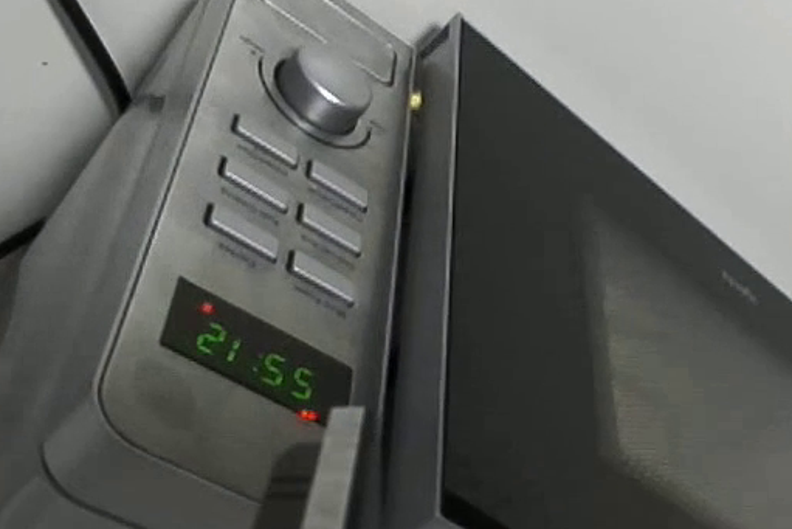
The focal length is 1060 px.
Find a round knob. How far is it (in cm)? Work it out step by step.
Pixel: (321, 82)
Opposite edges: (279, 63), (358, 116)
Size in the image = sqrt((358 - 279)^2 + (116 - 63)^2) = 95 px
Physical size: about 3.1 cm
Distance = focal length * physical size / size in the image = 1060 * 3.1 / 95 = 34.6 cm
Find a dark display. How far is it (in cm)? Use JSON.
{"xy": [217, 335], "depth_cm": 27.2}
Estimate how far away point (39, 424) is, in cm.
25.3
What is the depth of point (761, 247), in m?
0.52
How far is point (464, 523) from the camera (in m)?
0.26
